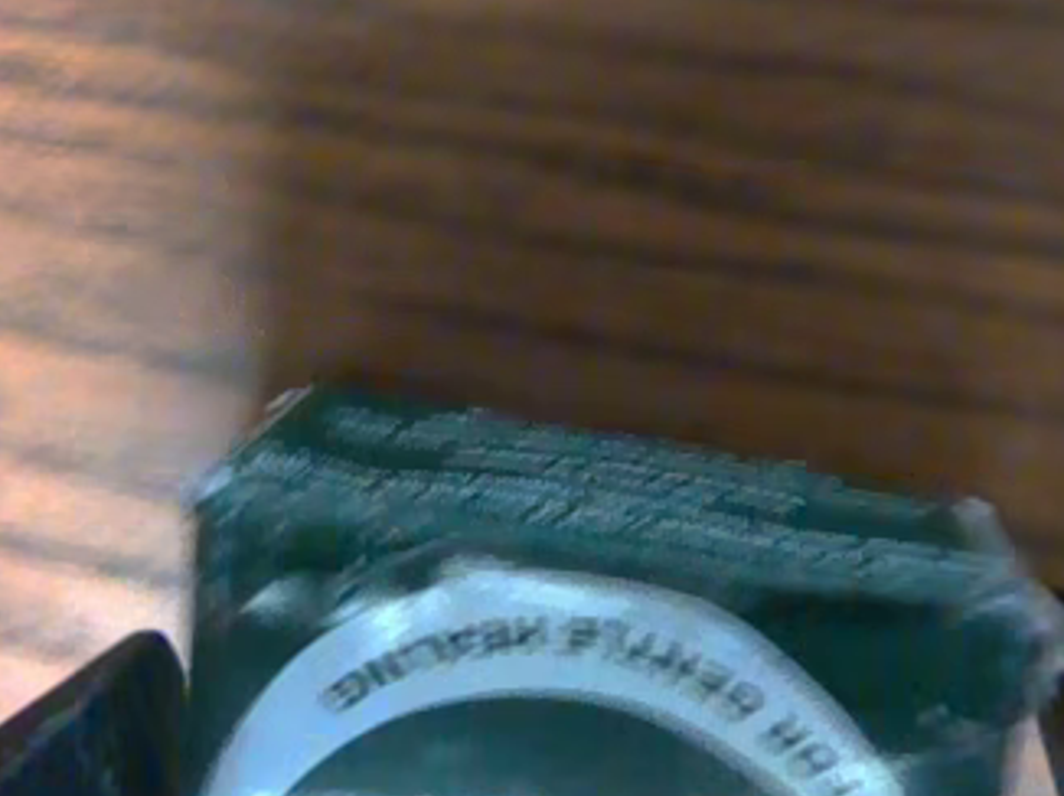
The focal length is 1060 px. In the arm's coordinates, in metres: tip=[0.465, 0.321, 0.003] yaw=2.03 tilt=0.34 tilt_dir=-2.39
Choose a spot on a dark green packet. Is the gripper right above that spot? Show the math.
Dark green packet: at (621, 676)
Spot straight below the gripper: (585, 713)
Error right in the image: about 0.005 m
Error up in the image: about 0.012 m
Image right, in the arm's axes = (cos(yaw), sin(yaw)) = (cos(2.03), sin(2.03)) = (-0.443, 0.896)
Image up, in the arm's axes = (-sin(yaw), cos(yaw)) = (-0.896, -0.443)
Move = error right * image right + error up * image up = 0.005 * (-0.443, 0.896) + 0.012 * (-0.896, -0.443) = (-0.013, -0.001) m
New position = tip + move = (0.465, 0.321) + (-0.013, -0.001) = (0.452, 0.320) m
Distance to move = sqrt((-0.013)^2 + (-0.001)^2) = 0.013 m
Lined up (within 0.02 m)? 0.013 < 0.02, so yes
